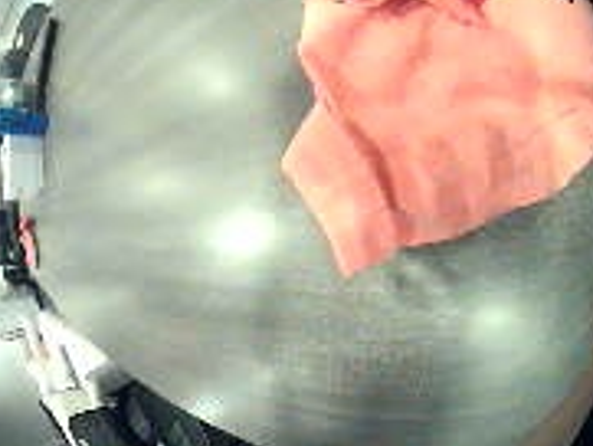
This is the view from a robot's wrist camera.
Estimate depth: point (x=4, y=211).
Looks like 77 inches.
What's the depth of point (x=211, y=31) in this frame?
I'd say 8 inches.
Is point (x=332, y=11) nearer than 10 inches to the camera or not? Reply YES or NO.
YES
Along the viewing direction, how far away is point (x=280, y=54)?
Somewhere near 7 inches.
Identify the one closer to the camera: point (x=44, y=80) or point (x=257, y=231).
Point (x=257, y=231) is the nearer one.
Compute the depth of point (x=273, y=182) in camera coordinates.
8 inches or so.
